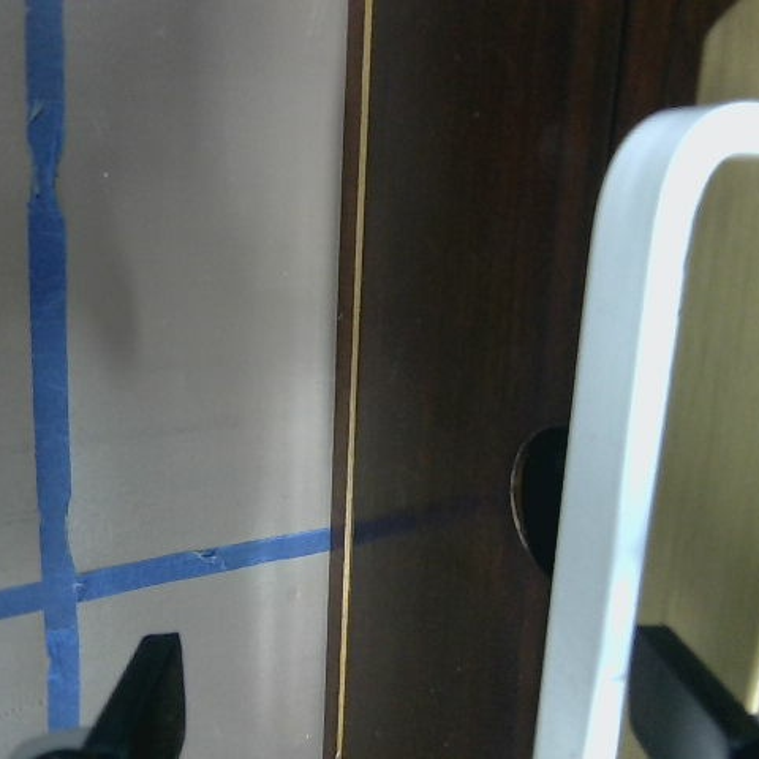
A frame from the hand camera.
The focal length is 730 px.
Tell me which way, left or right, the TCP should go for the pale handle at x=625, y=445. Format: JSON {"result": "right"}
